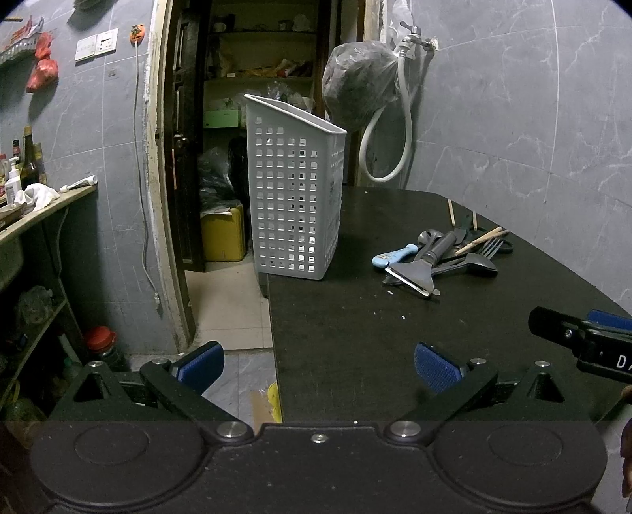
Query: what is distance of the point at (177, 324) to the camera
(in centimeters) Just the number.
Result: 108.5
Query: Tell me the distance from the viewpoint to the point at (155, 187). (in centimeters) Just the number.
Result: 85.3
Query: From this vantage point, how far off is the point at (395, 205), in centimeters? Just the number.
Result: 58.9
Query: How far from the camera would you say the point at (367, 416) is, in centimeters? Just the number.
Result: 15.3
